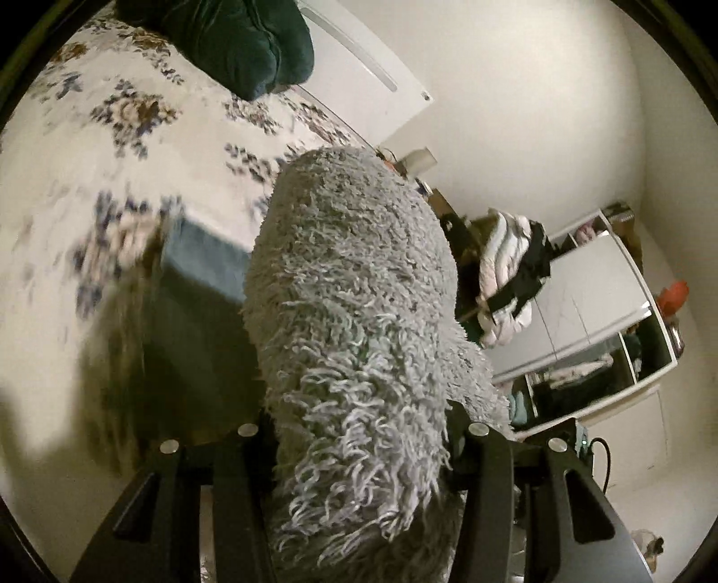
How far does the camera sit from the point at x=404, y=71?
About 108cm.
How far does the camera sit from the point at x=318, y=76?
About 105cm.
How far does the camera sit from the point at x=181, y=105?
About 48cm.
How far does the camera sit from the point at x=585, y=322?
About 169cm.
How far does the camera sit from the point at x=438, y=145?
About 148cm.
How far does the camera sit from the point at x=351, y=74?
About 107cm.
